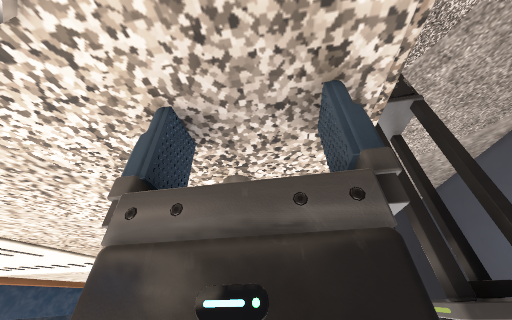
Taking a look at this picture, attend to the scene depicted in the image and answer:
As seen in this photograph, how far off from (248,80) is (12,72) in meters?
0.12

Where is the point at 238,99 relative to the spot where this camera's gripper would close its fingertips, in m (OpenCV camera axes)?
(-0.006, -0.008, -0.012)

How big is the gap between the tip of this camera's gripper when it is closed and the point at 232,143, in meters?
0.03

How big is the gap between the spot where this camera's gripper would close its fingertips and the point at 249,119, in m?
0.001

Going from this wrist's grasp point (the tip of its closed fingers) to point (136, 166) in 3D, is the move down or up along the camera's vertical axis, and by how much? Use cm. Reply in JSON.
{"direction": "down", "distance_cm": 3.1}

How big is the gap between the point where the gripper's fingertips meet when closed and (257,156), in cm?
4.4

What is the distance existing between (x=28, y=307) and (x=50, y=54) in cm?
205.3

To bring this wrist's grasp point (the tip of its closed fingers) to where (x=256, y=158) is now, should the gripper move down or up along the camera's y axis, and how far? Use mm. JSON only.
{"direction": "down", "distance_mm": 27}

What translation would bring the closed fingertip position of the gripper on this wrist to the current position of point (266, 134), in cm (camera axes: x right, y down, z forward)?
(1.2, 0.9, 1.3)

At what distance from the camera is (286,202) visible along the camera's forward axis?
0.207ft

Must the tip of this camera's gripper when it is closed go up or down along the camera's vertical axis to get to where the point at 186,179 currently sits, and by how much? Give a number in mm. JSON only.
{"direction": "down", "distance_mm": 41}

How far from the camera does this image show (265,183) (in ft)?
0.22

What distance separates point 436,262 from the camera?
1.028ft

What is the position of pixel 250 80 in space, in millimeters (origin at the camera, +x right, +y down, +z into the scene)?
(-3, -44, 106)

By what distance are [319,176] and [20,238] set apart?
1.799ft

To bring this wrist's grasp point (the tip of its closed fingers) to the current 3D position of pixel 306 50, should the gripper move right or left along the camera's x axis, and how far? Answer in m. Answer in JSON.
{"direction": "right", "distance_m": 0.029}

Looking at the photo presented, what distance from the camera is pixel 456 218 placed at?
70.42 inches

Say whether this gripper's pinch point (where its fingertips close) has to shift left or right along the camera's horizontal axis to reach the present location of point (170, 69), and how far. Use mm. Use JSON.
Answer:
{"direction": "left", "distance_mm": 40}

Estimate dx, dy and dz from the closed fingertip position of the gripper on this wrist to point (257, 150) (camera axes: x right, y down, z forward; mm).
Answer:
(5, 20, 29)

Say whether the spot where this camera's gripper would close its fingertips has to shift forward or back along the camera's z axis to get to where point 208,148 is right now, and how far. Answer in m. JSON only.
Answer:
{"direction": "forward", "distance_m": 0.025}
